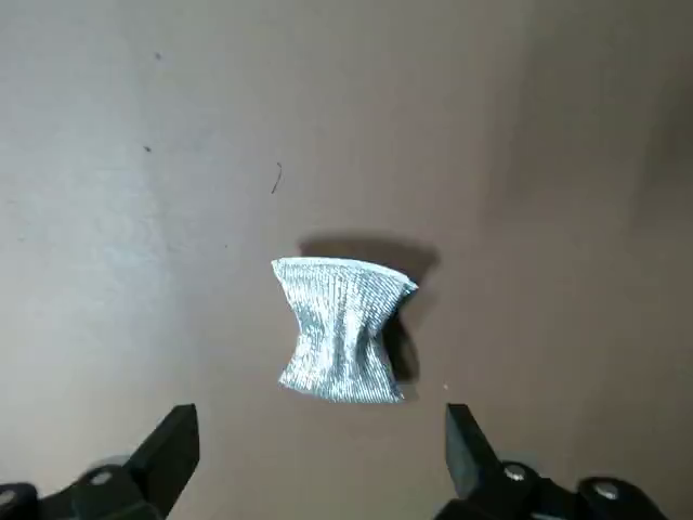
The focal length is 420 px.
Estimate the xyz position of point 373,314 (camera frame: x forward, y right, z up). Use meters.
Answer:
(0.299, 0.018, -0.038)

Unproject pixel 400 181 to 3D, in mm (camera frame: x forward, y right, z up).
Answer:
(278, 35, 53)

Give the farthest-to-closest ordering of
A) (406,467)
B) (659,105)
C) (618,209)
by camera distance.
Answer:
(406,467) → (618,209) → (659,105)

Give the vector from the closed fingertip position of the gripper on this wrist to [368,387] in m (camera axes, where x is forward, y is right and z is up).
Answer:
(0.171, 0.025, -0.043)

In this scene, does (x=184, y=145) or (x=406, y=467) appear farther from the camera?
(x=406, y=467)

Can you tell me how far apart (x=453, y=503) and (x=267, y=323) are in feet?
0.874

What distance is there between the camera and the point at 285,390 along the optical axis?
35.5cm

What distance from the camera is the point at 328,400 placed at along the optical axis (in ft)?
1.157

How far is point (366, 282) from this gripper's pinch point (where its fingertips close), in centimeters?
14.2

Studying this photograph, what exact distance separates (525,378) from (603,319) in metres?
0.073

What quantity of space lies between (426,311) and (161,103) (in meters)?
0.232

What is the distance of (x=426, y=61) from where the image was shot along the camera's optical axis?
0.248 metres

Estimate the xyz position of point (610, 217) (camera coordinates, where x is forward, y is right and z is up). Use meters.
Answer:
(0.274, 0.173, 0.029)

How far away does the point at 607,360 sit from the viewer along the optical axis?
0.315 metres

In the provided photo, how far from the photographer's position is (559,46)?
239 millimetres

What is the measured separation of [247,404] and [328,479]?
0.355 feet

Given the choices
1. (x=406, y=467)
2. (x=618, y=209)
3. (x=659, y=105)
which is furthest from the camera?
(x=406, y=467)

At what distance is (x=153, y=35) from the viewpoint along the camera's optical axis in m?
0.256

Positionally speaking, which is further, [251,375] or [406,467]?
[406,467]

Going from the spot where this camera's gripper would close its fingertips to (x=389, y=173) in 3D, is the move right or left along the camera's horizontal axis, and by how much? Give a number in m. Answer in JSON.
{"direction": "right", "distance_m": 0.036}

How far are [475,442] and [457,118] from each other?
8.08 inches

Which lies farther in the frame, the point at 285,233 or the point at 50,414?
the point at 50,414

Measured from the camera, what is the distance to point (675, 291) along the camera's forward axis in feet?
0.950

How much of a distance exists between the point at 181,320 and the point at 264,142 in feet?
0.525

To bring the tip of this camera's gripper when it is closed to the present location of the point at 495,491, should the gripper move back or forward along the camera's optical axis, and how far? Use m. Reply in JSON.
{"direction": "back", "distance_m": 0.067}

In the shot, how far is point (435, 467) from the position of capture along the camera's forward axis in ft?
1.224

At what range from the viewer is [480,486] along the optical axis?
0.092 metres
